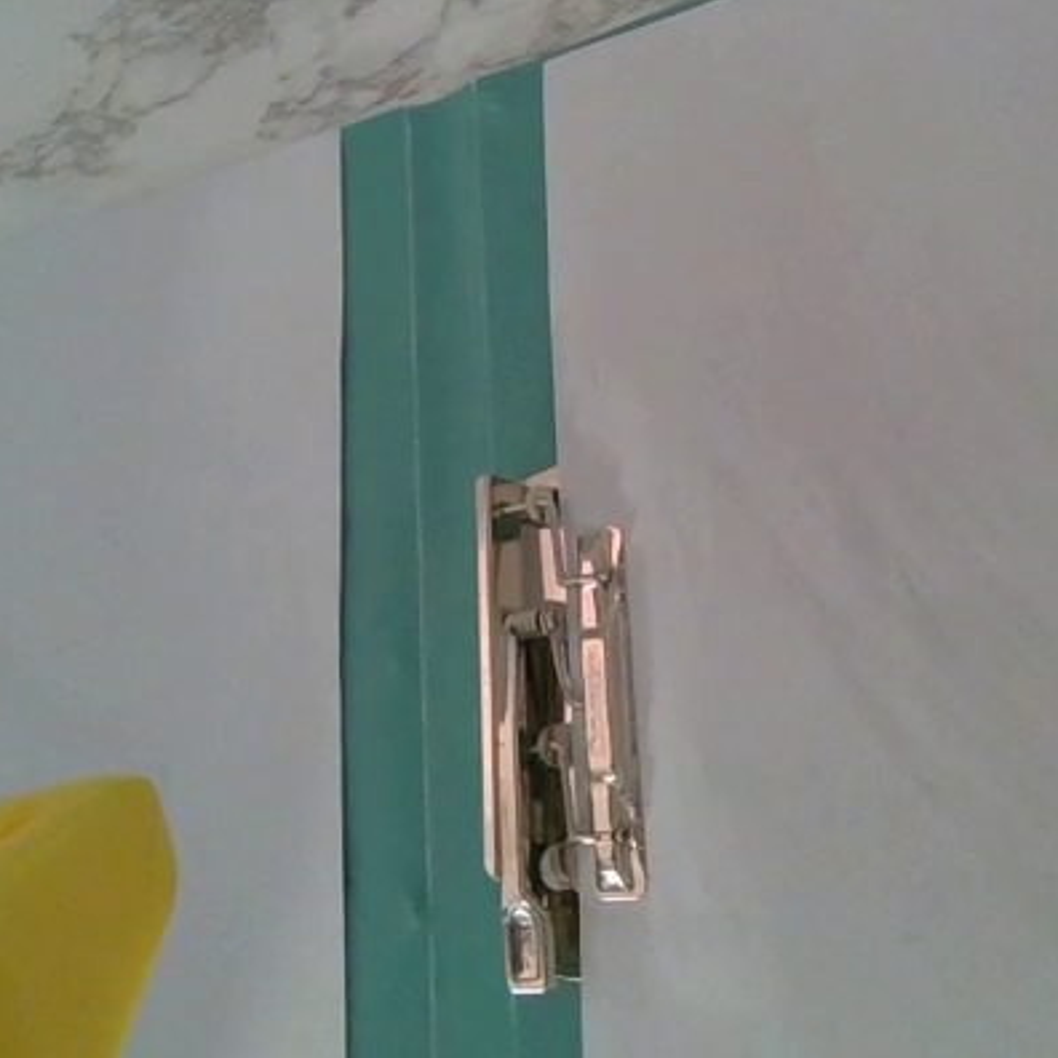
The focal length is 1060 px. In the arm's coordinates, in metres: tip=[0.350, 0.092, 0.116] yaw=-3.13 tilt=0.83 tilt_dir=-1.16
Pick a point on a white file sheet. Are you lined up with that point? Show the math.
White file sheet: at (1021, 450)
Going straight down, the gripper lands at: (910, 809)
Gap right in the image ≈ 0.025 m
Gap up in the image ≈ 0.063 m
Image right, in the arm's axes = (cos(yaw), sin(yaw)) = (cos(-3.13), sin(-3.13)) = (-1.000, -0.012)
Image up, in the arm's axes = (-sin(yaw), cos(yaw)) = (0.012, -1.000)
Move = gap right × image right + gap up × image up = 0.025 × (-1.000, -0.012) + 0.063 × (0.012, -1.000) = (-0.024, -0.063) m
Goal = tip + move = (0.350, 0.092) + (-0.024, -0.063) = (0.326, 0.029) m
Length of the move = √((-0.024)² + (-0.063)²) = 0.067 m
Lined up (within 0.02 m)? 0.067 ≥ 0.02, so no
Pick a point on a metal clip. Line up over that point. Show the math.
Metal clip: at (557, 717)
Going straight down, the gripper lands at: (910, 809)
Gap right in the image ≈ -0.069 m
Gap up in the image ≈ 0.017 m
Image right, in the arm's axes = (cos(yaw), sin(yaw)) = (cos(-3.13), sin(-3.13)) = (-1.000, -0.012)
Image up, in the arm's axes = (-sin(yaw), cos(yaw)) = (0.012, -1.000)
Move = gap right × image right + gap up × image up = -0.069 × (-1.000, -0.012) + 0.017 × (0.012, -1.000) = (0.069, -0.016) m
Goal = tip + move = (0.350, 0.092) + (0.069, -0.016) = (0.419, 0.076) m
Length of the move = √(0.069² + (-0.016)²) = 0.071 m
Lined up before moving (within 0.02 m)? 0.071 ≥ 0.02, so no
